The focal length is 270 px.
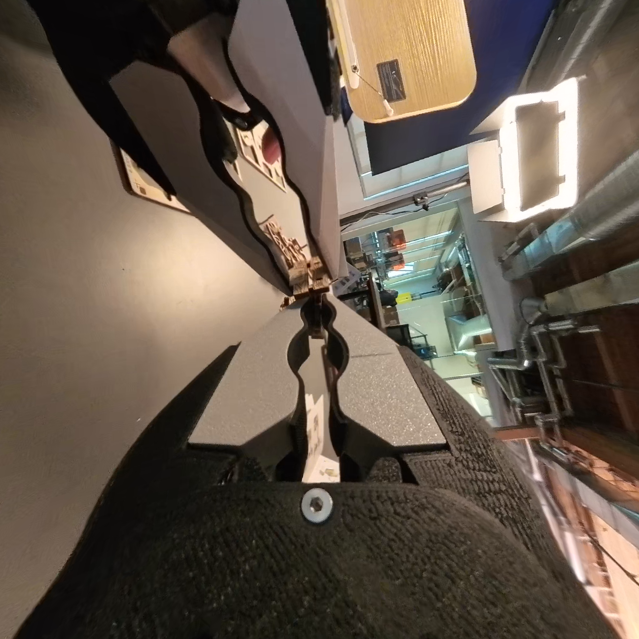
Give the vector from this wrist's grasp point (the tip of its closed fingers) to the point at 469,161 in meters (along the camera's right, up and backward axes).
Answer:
(0.406, 0.415, -0.572)

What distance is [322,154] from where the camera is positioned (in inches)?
4.06

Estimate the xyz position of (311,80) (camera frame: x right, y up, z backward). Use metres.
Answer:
(-0.003, 0.085, -0.095)

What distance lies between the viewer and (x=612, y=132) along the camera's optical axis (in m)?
2.573

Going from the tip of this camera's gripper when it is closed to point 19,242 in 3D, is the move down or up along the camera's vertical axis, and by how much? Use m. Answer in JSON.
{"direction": "up", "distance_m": 0.019}

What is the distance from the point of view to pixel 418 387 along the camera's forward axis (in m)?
0.079

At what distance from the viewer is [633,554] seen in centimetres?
332.0

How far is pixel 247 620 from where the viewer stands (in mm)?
38

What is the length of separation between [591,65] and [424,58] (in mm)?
3841

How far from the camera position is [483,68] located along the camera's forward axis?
152.6 cm

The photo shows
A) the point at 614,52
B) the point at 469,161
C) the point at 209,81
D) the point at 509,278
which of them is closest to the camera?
the point at 209,81

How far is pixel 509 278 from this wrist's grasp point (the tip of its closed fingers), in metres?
5.352

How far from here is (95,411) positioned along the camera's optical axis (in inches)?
4.90

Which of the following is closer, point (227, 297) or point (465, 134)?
point (227, 297)

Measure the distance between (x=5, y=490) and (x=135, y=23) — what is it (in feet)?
0.543

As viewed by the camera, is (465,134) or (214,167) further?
(465,134)

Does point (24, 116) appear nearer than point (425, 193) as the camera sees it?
Yes

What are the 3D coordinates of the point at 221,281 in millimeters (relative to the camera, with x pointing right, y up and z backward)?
(-89, 35, -243)

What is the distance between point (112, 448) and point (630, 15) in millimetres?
4306

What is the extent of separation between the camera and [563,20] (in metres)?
1.248

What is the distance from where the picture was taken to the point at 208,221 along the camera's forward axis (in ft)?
0.370

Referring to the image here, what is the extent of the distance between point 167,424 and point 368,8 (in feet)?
2.332

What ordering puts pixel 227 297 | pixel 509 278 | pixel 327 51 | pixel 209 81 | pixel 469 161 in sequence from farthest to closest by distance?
pixel 509 278 > pixel 469 161 > pixel 227 297 > pixel 209 81 > pixel 327 51

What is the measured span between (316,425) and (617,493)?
15.188ft

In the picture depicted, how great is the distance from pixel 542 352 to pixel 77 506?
5.272m

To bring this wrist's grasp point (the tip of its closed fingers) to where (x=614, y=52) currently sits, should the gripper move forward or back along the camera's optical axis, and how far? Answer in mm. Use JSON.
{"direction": "forward", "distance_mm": 2249}

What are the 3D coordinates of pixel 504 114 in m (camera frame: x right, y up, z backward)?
(0.396, 0.437, -0.573)
